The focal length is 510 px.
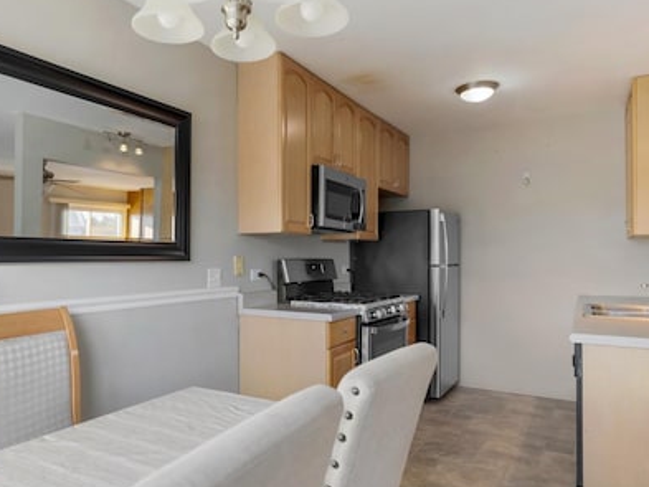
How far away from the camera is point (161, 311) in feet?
7.88

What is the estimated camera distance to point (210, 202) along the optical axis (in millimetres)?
2765

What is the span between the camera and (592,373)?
2108 mm

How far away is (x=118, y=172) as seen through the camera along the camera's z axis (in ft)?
7.34

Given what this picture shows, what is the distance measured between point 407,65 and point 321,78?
53cm

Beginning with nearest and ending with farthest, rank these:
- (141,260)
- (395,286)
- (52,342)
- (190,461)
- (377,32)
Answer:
(190,461) → (52,342) → (141,260) → (377,32) → (395,286)

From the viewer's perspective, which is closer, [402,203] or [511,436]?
[511,436]

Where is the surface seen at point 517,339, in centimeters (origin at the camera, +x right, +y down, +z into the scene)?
(159, 81, 444)

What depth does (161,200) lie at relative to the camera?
2.43 metres

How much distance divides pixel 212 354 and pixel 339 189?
1.39 metres

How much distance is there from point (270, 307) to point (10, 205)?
1603mm

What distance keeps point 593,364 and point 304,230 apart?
1649 mm

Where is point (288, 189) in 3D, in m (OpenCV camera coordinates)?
(-0.22, -0.30, 2.92)

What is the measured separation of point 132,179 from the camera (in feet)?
7.54

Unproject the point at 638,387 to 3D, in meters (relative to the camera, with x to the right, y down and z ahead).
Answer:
(1.17, 0.55, 2.04)

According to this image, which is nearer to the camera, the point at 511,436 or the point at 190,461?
the point at 190,461

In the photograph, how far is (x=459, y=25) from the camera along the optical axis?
106 inches

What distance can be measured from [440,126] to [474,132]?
33 centimetres

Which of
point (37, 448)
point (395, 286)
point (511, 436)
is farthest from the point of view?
point (395, 286)

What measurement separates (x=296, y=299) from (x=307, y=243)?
50cm

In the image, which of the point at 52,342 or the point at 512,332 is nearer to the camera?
the point at 52,342

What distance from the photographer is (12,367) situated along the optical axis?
152 cm

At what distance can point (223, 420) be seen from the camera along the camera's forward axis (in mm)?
1424
